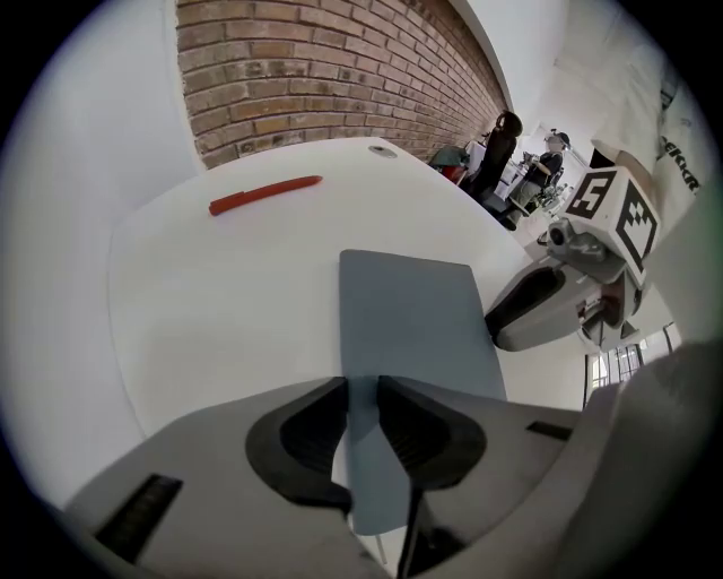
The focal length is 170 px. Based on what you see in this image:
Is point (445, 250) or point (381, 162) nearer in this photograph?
point (445, 250)

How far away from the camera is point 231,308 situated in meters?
0.113

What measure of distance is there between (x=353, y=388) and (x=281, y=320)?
72 millimetres

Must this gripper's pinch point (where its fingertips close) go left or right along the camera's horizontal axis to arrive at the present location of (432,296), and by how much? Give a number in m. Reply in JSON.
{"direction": "right", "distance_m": 0.053}

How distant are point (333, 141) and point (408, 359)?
0.424m

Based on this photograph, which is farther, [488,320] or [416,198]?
[416,198]

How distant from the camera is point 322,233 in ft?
0.549

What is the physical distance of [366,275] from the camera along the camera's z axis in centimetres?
14.2

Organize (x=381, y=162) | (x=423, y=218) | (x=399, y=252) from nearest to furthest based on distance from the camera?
(x=399, y=252) → (x=423, y=218) → (x=381, y=162)

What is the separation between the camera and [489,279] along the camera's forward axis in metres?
0.201

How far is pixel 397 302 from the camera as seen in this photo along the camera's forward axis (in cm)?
13.6

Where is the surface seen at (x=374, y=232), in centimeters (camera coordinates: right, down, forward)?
(1.3, -6.5, 18.6)

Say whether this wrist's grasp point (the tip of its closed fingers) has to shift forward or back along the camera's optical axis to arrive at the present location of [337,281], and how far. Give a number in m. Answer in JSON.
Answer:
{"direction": "forward", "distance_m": 0.037}

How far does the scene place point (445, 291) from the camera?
149 mm

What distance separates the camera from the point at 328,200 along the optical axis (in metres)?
0.194

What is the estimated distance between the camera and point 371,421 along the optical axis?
0.348ft

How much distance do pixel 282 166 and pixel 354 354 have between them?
0.278 metres

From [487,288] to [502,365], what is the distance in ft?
0.316

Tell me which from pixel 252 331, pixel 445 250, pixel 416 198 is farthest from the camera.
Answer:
pixel 416 198

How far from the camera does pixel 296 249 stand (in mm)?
151

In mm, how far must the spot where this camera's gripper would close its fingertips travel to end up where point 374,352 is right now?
13

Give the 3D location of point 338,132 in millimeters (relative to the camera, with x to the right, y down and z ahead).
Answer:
(-103, -669, 568)

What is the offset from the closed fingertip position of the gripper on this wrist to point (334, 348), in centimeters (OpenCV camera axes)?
(-2.9, -0.9, 1.2)

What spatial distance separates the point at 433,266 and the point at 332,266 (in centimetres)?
9.5

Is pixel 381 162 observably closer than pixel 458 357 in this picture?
No

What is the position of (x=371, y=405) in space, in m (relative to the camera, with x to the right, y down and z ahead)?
(0.006, 0.084, 0.109)

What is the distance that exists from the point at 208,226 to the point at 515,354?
14.78 inches
